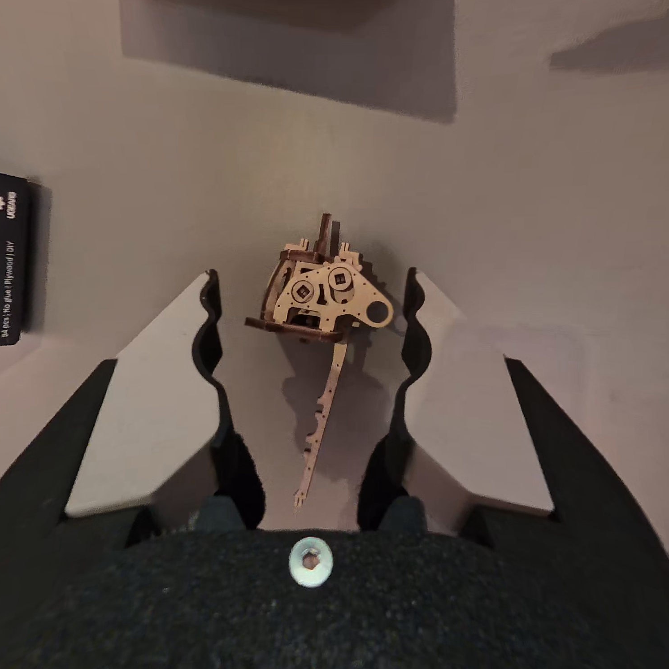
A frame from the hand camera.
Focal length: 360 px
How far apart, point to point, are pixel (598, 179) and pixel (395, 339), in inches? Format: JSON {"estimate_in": 4.2}
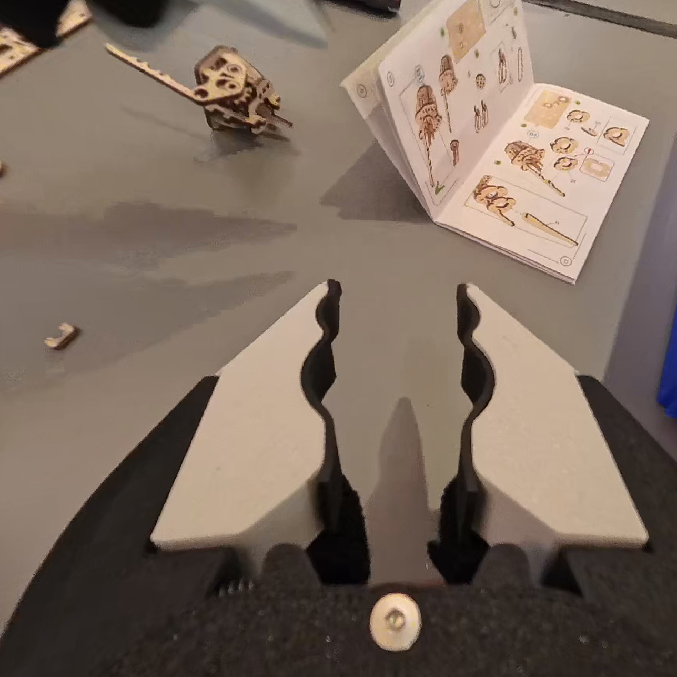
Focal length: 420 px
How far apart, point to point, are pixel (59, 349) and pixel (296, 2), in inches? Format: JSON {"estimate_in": 7.8}
